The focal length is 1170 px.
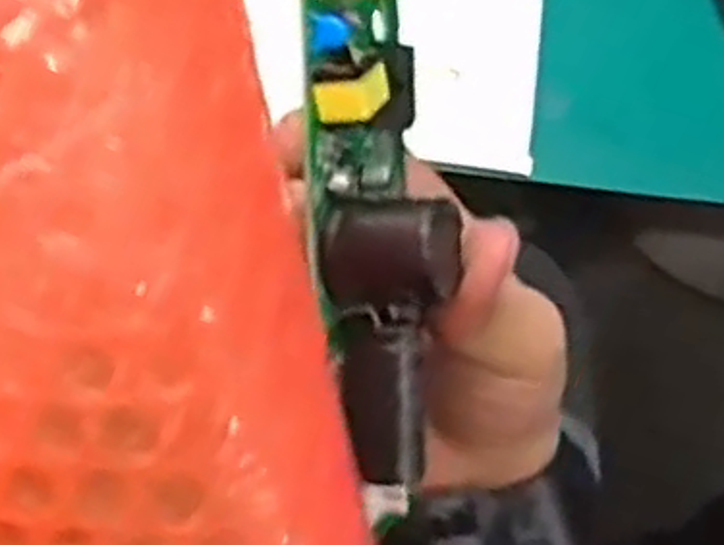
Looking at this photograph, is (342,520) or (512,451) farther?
(512,451)

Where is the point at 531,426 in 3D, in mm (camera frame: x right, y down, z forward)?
(46, 41, 320)

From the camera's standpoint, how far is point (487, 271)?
0.872 feet

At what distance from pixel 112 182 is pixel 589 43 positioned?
370 millimetres

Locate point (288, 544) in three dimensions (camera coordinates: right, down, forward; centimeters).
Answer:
(-1.0, 3.7, 16.0)

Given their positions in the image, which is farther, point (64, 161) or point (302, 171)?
point (302, 171)

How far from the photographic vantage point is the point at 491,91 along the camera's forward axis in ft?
1.526

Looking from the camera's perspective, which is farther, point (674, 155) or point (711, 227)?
point (711, 227)

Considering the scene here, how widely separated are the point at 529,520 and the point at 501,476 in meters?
0.019

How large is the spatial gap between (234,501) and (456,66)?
33.8cm

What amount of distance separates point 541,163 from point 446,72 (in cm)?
5.3

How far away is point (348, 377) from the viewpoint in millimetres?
268

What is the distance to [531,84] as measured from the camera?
46.7 centimetres

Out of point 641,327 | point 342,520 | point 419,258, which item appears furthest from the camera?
point 641,327

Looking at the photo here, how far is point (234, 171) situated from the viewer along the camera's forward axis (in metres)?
0.151

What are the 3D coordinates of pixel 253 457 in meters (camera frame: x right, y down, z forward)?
(-0.014, 0.024, 0.155)

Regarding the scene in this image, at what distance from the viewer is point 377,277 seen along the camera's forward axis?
25.6cm

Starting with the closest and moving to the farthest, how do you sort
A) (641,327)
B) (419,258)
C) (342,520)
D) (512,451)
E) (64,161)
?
1. (64,161)
2. (342,520)
3. (419,258)
4. (512,451)
5. (641,327)

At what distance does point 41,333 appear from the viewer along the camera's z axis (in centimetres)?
14.8

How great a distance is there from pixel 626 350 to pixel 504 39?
2.332ft

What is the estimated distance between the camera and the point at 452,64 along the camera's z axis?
46.8 centimetres

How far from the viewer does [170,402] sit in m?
0.147
